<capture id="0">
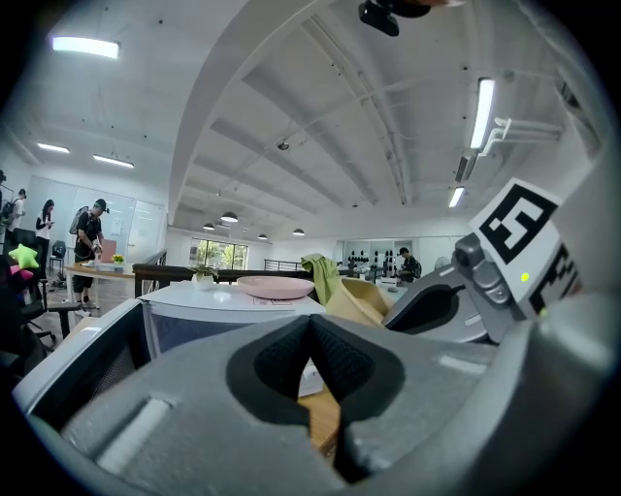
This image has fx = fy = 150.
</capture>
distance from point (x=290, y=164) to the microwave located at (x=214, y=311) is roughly 420 centimetres
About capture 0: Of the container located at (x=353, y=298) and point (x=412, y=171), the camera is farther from point (x=412, y=171).
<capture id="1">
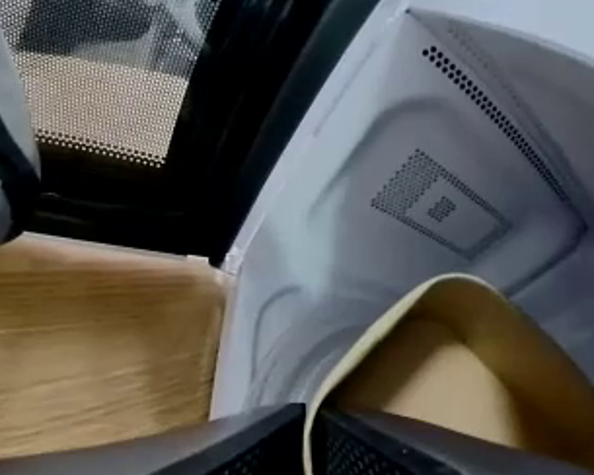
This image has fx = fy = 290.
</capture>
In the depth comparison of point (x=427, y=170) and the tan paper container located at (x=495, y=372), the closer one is the tan paper container located at (x=495, y=372).
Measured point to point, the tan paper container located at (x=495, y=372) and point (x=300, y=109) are 18 centimetres apart.
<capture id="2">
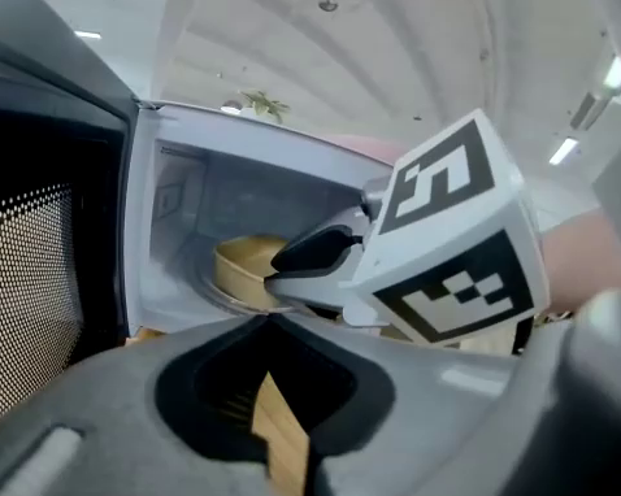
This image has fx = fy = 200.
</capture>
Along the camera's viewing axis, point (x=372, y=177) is 18 centimetres out.
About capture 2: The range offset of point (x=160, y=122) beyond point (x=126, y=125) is 3 centimetres.
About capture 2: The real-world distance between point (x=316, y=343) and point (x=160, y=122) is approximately 18 centimetres.
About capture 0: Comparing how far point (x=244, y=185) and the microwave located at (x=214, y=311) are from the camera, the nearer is the microwave located at (x=214, y=311).
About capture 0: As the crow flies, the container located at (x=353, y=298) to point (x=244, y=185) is 521 centimetres.
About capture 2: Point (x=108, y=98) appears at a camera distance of 5 centimetres.
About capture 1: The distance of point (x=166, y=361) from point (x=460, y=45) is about 24 centimetres.
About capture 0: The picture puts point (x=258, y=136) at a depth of 274 centimetres.
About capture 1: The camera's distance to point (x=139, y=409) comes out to 15 centimetres.
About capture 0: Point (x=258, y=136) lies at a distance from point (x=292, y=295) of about 363 centimetres.
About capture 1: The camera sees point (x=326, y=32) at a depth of 12 centimetres.
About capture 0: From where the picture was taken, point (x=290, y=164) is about 371 centimetres away.
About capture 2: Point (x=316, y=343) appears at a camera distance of 8 centimetres.
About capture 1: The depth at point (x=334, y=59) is 13 centimetres.
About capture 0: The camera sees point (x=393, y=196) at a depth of 488 centimetres.
